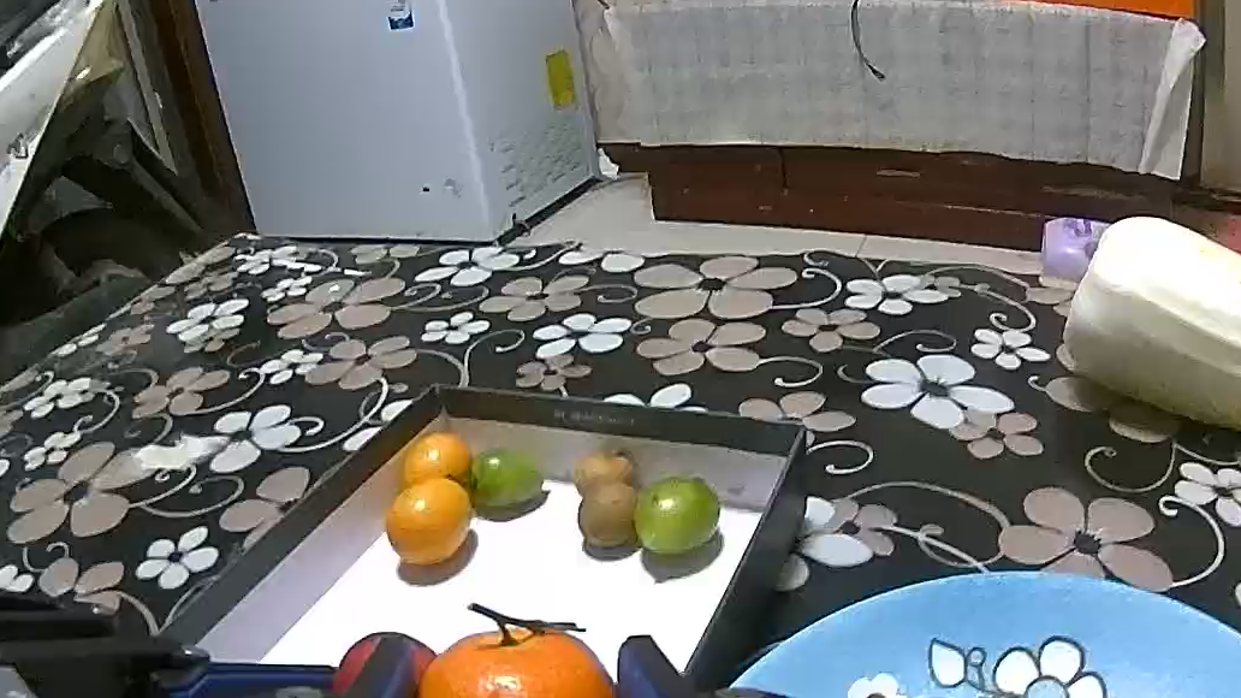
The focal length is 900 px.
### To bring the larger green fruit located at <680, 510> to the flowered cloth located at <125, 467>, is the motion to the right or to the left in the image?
left

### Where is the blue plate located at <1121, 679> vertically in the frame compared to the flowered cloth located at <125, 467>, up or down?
down

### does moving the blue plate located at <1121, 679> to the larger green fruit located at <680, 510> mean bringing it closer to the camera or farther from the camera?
farther

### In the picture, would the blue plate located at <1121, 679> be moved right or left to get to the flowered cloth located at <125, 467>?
left

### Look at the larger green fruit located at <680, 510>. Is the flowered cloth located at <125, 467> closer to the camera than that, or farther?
farther

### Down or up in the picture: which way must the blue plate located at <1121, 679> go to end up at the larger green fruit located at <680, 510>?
up

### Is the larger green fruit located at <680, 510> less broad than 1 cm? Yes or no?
No

